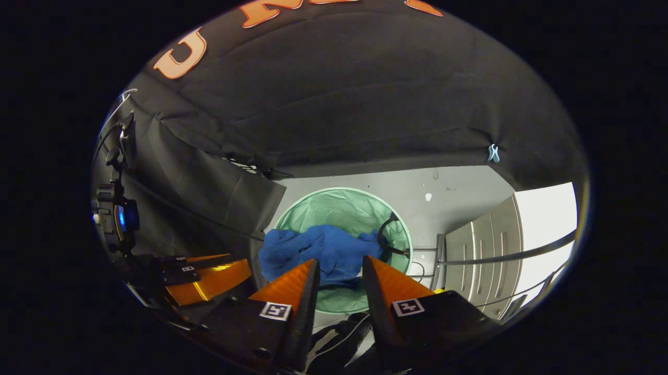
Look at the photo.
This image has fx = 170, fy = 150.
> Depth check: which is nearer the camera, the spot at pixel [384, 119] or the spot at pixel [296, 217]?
spot at pixel [296, 217]
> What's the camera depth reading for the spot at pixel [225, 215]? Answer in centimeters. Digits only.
88.1
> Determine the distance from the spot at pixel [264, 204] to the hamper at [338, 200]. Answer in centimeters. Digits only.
83.4
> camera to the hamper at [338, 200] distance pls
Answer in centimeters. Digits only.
53.9
